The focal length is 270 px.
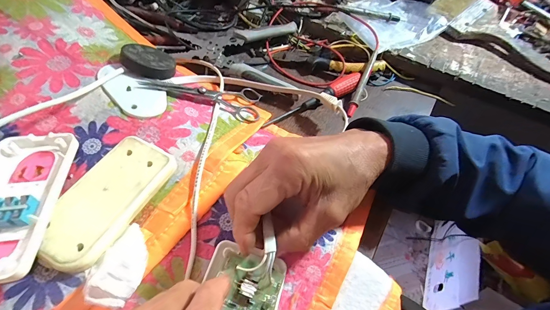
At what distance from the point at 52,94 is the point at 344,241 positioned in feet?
1.032

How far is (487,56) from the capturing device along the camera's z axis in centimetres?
42.6

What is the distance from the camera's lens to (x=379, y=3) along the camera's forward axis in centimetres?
47.1

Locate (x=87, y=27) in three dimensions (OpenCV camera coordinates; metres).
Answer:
(-0.228, -0.155, 0.333)

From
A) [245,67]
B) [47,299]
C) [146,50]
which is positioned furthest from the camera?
[245,67]

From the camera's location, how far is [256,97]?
36.1 centimetres

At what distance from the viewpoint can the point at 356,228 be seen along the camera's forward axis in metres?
0.261

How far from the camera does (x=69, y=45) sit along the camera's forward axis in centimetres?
30.4

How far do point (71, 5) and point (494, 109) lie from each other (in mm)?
579

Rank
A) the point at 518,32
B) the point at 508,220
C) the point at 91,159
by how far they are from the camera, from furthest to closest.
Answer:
the point at 518,32, the point at 508,220, the point at 91,159

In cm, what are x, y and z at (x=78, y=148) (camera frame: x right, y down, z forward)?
(-18.1, -0.6, 25.4)

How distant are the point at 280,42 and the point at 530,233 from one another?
38.9 cm

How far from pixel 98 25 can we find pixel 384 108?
1.300 feet

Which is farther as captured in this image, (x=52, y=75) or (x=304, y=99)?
(x=304, y=99)

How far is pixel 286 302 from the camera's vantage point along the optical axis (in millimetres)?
218

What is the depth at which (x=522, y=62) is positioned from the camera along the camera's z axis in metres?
0.418

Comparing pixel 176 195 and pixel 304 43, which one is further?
pixel 304 43

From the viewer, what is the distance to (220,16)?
1.501 feet

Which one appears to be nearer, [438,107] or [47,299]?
[47,299]

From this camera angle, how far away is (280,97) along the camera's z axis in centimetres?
37.5

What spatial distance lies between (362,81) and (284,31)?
0.145m

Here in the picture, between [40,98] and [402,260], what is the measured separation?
1.205 metres

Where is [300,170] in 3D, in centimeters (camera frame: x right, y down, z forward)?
(1.7, 1.1, 18.4)
